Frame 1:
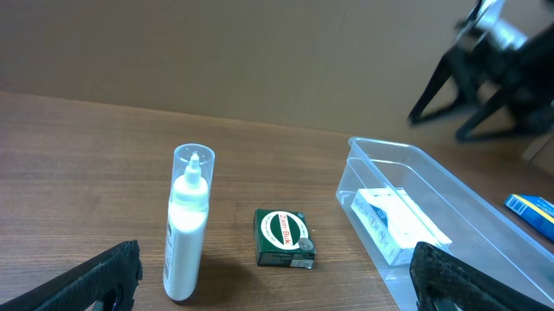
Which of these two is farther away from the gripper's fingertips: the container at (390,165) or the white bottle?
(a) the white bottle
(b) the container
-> b
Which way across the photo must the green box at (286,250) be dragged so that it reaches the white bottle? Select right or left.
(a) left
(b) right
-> a
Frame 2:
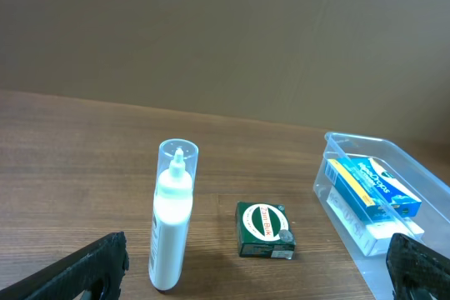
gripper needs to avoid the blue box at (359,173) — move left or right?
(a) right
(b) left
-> b
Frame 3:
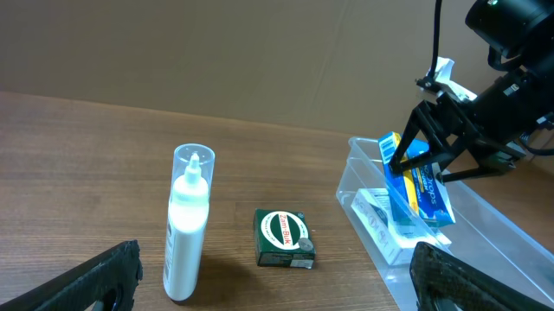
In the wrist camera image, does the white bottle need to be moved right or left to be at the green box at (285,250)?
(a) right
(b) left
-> a
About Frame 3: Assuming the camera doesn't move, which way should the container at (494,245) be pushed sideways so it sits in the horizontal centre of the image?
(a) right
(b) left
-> b
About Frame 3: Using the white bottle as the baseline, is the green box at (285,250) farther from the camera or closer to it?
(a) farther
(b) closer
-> a
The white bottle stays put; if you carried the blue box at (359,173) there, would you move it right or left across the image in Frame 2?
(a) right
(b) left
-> b
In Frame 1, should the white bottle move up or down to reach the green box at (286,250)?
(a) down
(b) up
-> a
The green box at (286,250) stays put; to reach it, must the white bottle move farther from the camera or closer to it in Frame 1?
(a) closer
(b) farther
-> b
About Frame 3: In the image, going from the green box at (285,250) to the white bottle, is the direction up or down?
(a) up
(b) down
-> a
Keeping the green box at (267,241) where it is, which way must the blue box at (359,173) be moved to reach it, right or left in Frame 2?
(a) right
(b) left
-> b
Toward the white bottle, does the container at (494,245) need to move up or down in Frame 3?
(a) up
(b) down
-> a
